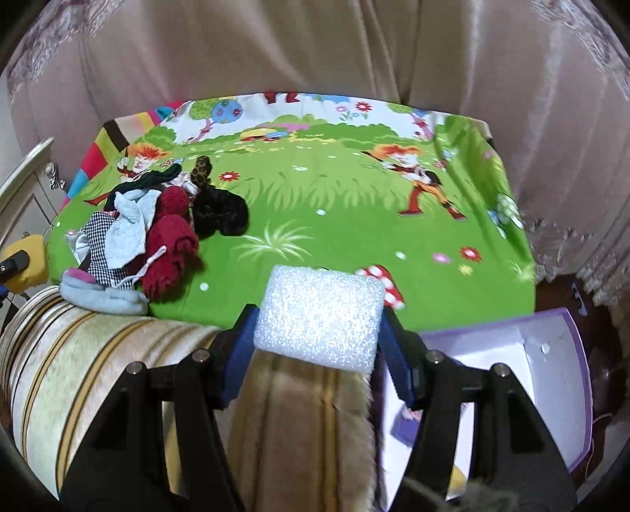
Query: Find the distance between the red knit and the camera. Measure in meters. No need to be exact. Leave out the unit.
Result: 0.20
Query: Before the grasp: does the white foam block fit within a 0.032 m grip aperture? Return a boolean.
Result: False
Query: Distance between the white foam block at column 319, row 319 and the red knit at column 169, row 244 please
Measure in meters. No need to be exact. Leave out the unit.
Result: 0.18
